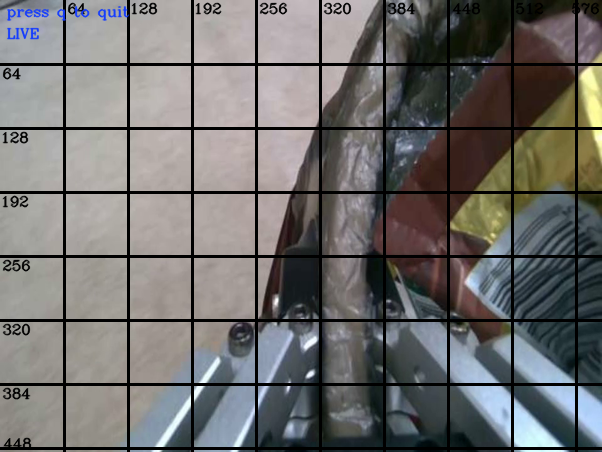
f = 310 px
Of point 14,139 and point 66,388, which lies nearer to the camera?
Point 66,388.

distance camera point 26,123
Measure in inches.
Estimated at 22in.

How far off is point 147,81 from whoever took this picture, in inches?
Maybe 26in.

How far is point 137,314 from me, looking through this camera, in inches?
It's roughly 17in from the lens.

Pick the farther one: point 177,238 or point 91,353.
Point 177,238 is deeper.

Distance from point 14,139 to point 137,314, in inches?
Roughly 15in in a straight line.

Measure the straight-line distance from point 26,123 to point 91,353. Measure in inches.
About 16in apart.

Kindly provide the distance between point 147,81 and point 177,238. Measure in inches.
That's roughly 13in.

